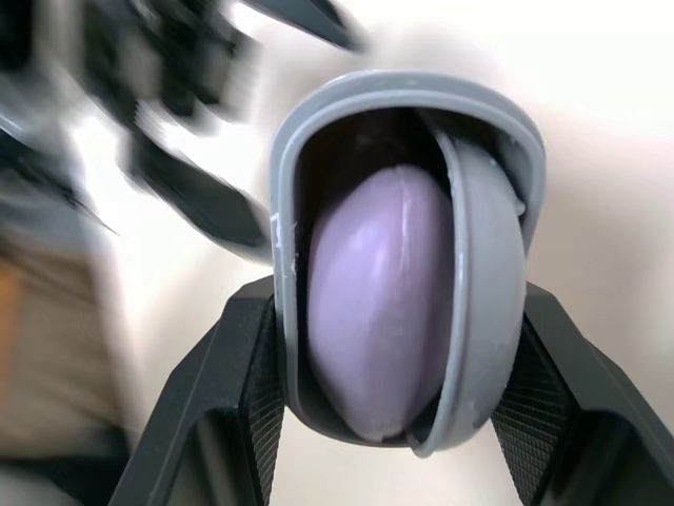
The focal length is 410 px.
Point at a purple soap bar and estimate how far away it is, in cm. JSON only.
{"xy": [382, 245], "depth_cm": 5.6}
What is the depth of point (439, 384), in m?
0.063
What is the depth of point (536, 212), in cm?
6.6
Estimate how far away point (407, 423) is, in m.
0.065
